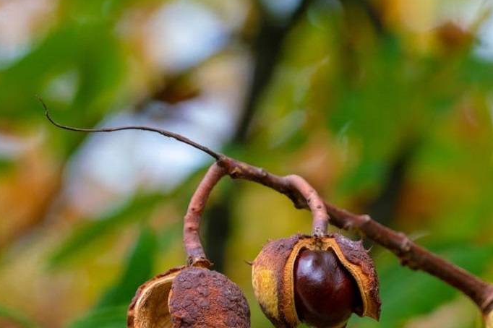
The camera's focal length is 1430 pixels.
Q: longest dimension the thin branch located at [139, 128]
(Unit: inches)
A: My estimate is 2.7 in.
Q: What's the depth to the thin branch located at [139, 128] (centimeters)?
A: It's about 55.2 cm away.
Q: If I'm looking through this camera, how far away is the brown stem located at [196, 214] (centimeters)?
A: Approximately 56.1 cm.
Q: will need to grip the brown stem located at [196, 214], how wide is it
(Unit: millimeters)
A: Roughly 6 mm.
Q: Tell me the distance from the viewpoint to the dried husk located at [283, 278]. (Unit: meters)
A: Looks like 0.544 m.
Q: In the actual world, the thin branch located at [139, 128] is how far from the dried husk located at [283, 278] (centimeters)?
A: Around 8.0 cm, point to point.
